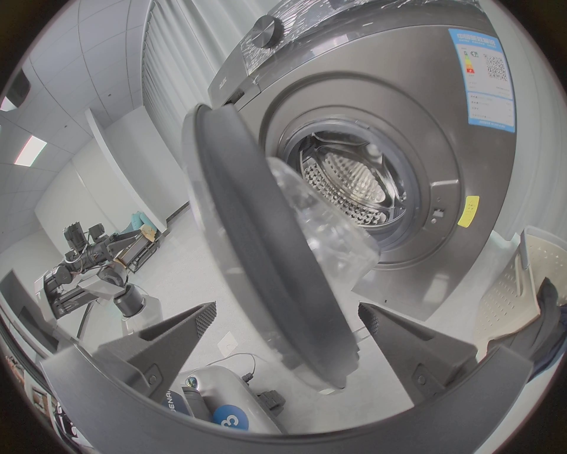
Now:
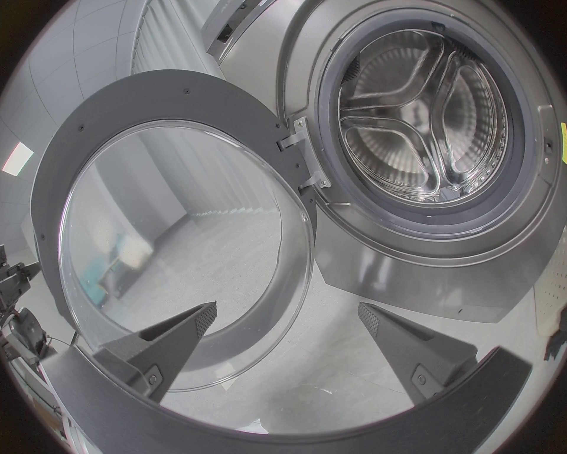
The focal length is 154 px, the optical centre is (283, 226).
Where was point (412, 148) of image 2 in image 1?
[371, 175]
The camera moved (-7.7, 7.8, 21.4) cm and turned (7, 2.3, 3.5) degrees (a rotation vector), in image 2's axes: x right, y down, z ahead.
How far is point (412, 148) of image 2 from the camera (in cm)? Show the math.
Match in image 1: (371, 175)
Lens distortion: too large to triangulate
Depth by eye: about 33.0 cm
